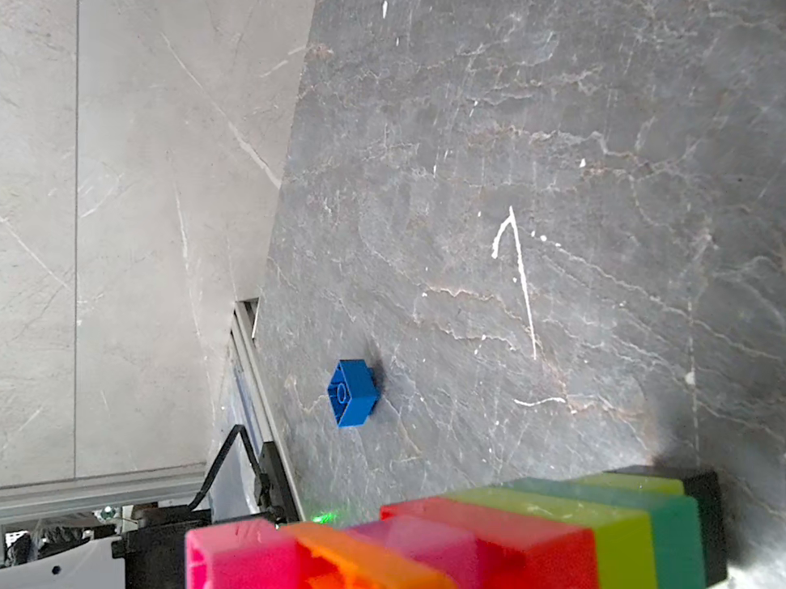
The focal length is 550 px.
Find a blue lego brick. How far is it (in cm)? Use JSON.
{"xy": [350, 391], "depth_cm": 36.2}
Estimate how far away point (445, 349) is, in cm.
30.9
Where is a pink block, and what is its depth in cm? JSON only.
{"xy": [242, 557], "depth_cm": 12.6}
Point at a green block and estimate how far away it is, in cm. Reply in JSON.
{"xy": [620, 527], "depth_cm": 13.1}
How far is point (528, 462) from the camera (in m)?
0.252
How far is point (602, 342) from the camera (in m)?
0.216
